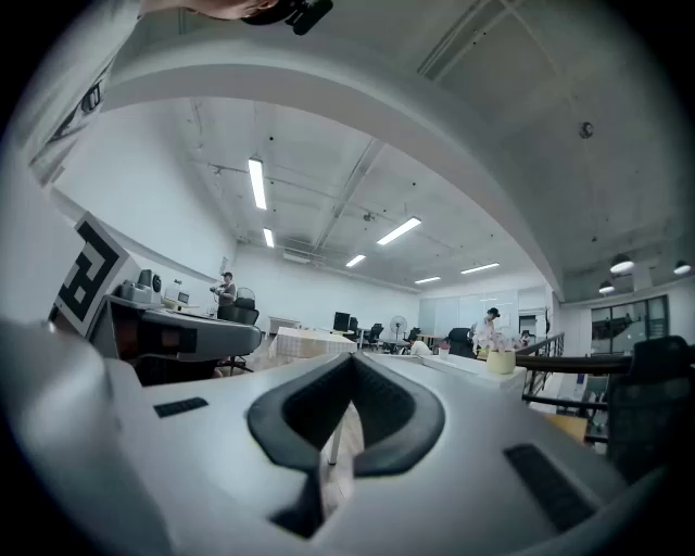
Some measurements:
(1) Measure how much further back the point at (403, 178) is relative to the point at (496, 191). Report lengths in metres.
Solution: 1.41 m
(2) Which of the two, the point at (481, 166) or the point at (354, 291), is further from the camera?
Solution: the point at (354, 291)
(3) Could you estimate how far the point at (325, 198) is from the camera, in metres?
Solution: 3.01 m
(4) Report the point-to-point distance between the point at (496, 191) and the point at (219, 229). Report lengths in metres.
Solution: 5.15 m
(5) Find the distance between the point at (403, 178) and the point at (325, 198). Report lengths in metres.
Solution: 1.49 m
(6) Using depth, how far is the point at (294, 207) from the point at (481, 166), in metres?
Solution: 3.41 m
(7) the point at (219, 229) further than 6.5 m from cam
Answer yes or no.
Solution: no
